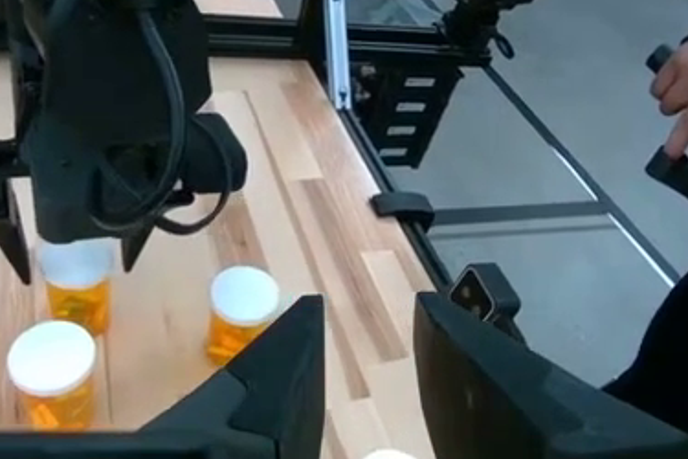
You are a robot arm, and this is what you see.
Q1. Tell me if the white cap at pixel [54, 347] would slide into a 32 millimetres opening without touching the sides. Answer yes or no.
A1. no

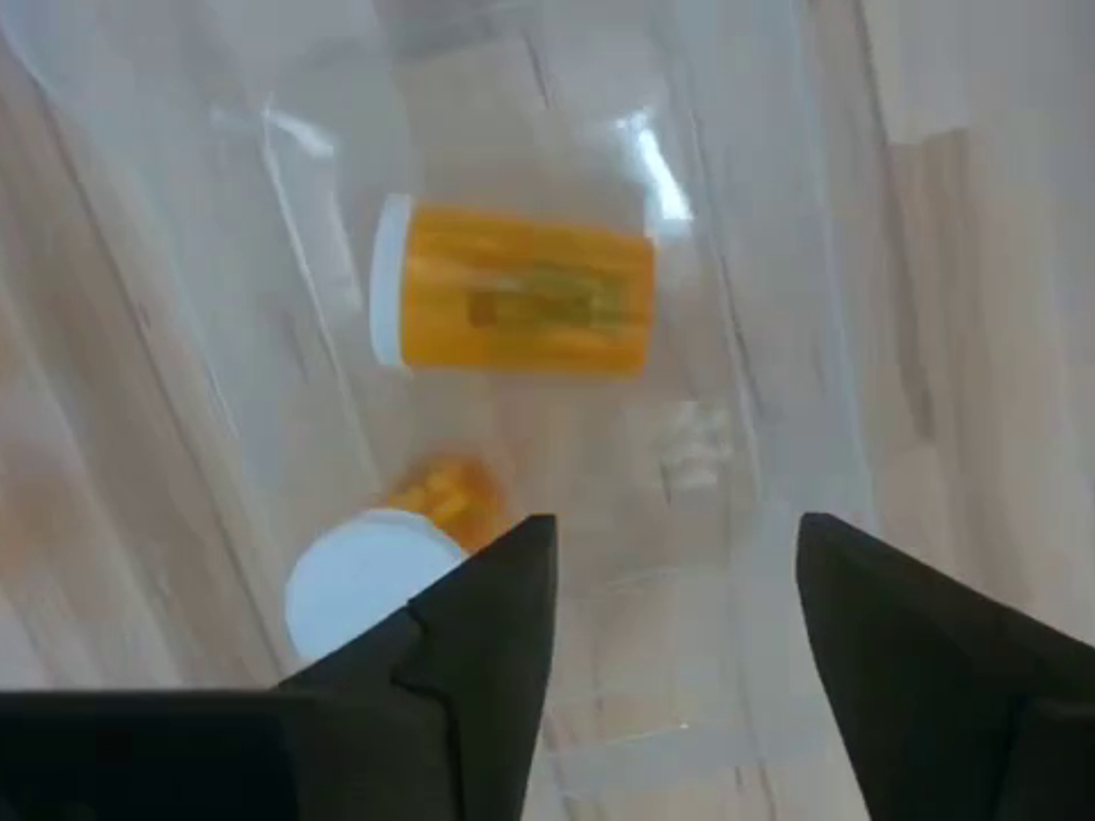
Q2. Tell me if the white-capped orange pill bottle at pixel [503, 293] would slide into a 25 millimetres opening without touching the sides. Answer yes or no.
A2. no

